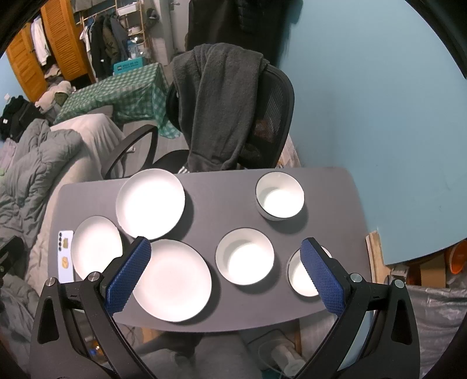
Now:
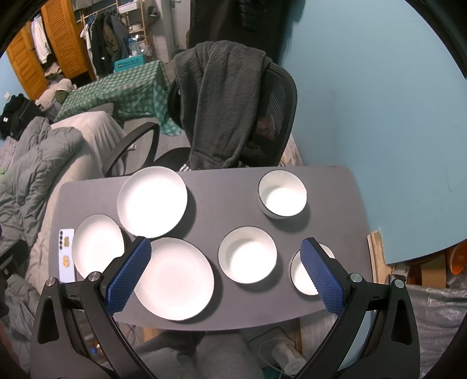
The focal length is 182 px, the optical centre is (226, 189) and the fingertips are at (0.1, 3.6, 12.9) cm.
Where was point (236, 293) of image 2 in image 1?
[234, 294]
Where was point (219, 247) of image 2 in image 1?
[216, 248]
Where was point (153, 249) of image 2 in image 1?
[152, 250]
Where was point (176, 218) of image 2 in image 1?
[174, 220]
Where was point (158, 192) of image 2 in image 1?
[156, 194]
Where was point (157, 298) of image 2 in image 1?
[155, 299]
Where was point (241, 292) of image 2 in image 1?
[239, 294]
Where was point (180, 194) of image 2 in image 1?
[178, 196]
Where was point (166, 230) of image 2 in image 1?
[164, 232]
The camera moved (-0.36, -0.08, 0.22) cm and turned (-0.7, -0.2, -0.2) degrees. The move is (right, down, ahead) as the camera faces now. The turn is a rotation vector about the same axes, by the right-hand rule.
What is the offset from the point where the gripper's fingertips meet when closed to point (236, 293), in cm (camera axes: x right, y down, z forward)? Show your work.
In image 1: (234, 294)
Lens distortion: too large to triangulate
Estimated depth ≈ 24.9 cm
Right of the camera ≈ 1.5 cm
Down from the camera ≈ 16.2 cm
Offset = (right, down, depth) - fingertips = (1.5, 16.2, 24.9) - (0.1, 3.6, 12.9) = (1.4, 12.6, 12.0) cm
Would the fingertips close on that exact spot? no
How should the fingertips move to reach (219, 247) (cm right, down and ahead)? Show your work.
In image 1: (216, 248)
Lens distortion: small
Corrected for the turn = (216, 248) rotated by (0.7, 0.2, 0.2) degrees = (216, 246)
Disparity in x = 216 - 219 = -3 px, too small to triangulate
Estimated depth ≈ 26.3 cm
Right of the camera ≈ -1.1 cm
Down from the camera ≈ 8.7 cm
Offset = (right, down, depth) - fingertips = (-1.1, 8.7, 26.3) - (0.1, 3.6, 12.9) = (-1.2, 5.1, 13.4) cm
Would the fingertips close on that exact spot? no
